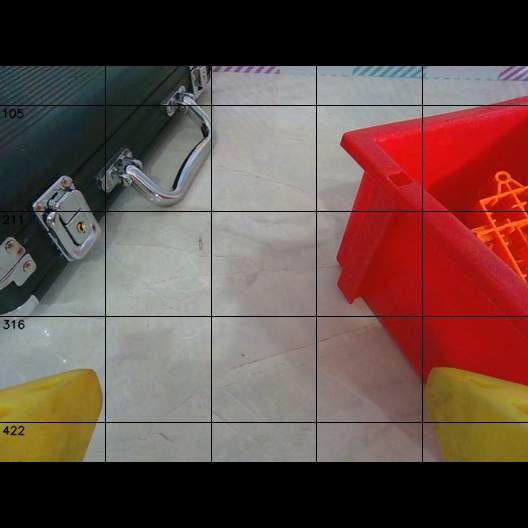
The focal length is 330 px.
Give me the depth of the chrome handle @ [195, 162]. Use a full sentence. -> The chrome handle @ [195, 162] sits 24.1 centimetres from the camera.
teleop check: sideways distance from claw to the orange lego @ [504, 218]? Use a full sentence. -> The lateral shift required before the jaws line up with the orange lego @ [504, 218] is 11.9 centimetres to the right.
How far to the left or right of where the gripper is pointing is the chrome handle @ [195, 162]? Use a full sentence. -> The sideways correction needed to align the end effector with the chrome handle @ [195, 162] is 4.8 centimetres to the left.
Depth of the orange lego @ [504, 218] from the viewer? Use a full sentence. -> The photo places the orange lego @ [504, 218] at a depth of 15.6 centimetres.
